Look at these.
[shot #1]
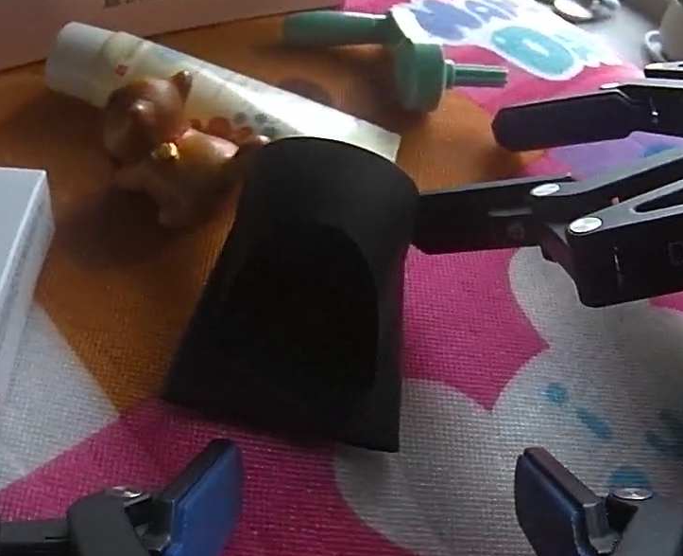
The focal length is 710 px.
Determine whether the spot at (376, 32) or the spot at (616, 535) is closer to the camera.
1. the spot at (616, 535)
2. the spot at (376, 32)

1.

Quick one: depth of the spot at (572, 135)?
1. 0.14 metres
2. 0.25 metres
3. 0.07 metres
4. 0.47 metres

2.

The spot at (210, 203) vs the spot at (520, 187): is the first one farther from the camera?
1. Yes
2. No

1.

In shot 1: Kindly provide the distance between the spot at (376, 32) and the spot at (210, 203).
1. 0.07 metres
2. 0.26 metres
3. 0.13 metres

3.

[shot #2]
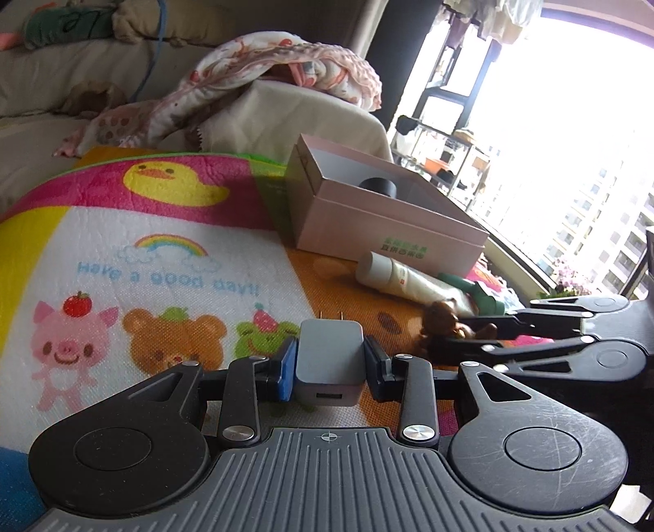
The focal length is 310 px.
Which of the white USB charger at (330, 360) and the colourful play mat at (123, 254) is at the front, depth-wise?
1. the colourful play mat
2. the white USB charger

2.

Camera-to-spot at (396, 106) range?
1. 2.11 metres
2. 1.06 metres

2.

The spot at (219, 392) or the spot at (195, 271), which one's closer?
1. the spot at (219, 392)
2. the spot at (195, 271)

1.

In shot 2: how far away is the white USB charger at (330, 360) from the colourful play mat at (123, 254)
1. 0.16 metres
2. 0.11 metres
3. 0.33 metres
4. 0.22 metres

1.

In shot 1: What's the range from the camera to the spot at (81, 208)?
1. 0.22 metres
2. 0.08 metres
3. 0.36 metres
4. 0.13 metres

1.

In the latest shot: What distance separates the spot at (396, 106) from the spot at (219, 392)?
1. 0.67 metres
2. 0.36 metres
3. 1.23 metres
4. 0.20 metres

3.

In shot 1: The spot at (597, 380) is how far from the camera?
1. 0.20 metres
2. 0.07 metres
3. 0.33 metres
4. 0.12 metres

1.

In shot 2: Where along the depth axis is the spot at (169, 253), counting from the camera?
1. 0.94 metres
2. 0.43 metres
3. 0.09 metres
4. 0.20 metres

4.

